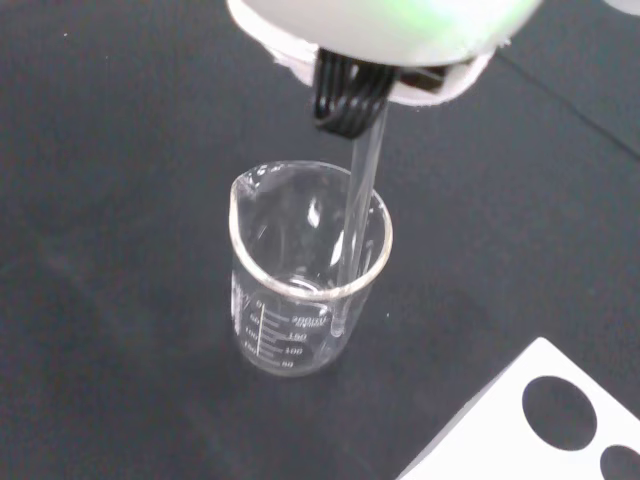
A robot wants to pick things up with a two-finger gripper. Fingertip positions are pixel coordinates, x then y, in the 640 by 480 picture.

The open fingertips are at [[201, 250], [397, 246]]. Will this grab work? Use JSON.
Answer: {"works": true}

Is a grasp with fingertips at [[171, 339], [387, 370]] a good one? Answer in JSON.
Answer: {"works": false, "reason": "slips"}

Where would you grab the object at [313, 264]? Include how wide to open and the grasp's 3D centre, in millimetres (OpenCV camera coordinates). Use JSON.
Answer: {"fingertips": [[204, 237], [399, 276]], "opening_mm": 90, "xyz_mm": [-9, 7, 275]}

